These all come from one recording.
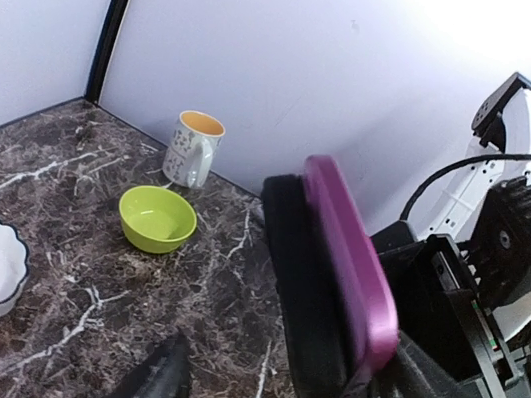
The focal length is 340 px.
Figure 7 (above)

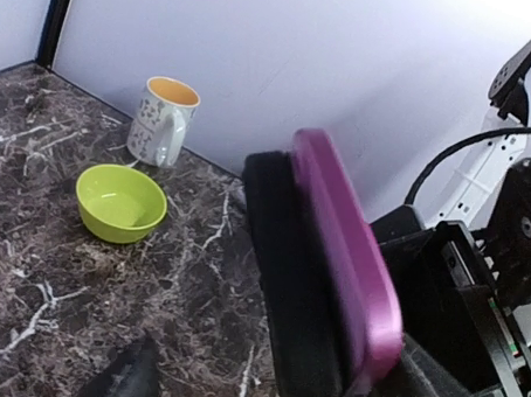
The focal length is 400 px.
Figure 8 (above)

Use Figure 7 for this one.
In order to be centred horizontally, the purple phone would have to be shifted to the left.
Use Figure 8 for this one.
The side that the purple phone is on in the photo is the right.
